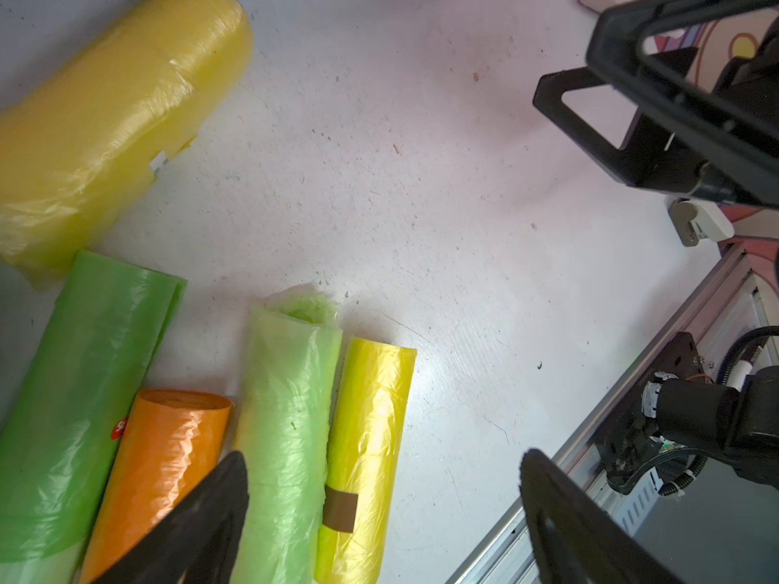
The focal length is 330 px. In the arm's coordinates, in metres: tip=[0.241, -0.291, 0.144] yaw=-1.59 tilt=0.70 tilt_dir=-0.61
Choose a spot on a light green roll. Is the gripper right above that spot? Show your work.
Light green roll: at (286, 414)
Spot straight below the gripper: (314, 407)
Offset right in the image ≈ -0.013 m
Offset up in the image ≈ -0.001 m
Image right, in the arm's axes = (cos(yaw), sin(yaw)) = (cos(-1.59), sin(-1.59)) = (-0.019, -1.000)
Image up, in the arm's axes = (-sin(yaw), cos(yaw)) = (1.000, -0.019)
Move = offset right × image right + offset up × image up = -0.013 × (-0.019, -1.000) + (-0.001) × (1.000, -0.019) = (-0.001, 0.013) m
Target = tip + move = (0.241, -0.291) + (-0.001, 0.013) = (0.240, -0.278) m
Distance to move = √((-0.001)² + 0.013²) = 0.013 m
Lined up (within 0.02 m)? 0.013 < 0.02, so yes
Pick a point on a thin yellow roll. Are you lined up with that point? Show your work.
Thin yellow roll: at (366, 403)
Spot straight below the gripper: (314, 407)
Offset right in the image ≈ 0.034 m
Offset up in the image ≈ -0.003 m
Image right, in the arm's axes = (cos(yaw), sin(yaw)) = (cos(-1.59), sin(-1.59)) = (-0.019, -1.000)
Image up, in the arm's axes = (-sin(yaw), cos(yaw)) = (1.000, -0.019)
Move = offset right × image right + offset up × image up = 0.034 × (-0.019, -1.000) + (-0.003) × (1.000, -0.019) = (-0.004, -0.034) m
Target = tip + move = (0.241, -0.291) + (-0.004, -0.034) = (0.237, -0.325) m
Distance to move = √((-0.004)² + (-0.034)²) = 0.034 m
Lined up (within 0.02 m)? 0.034 ≥ 0.02, so no
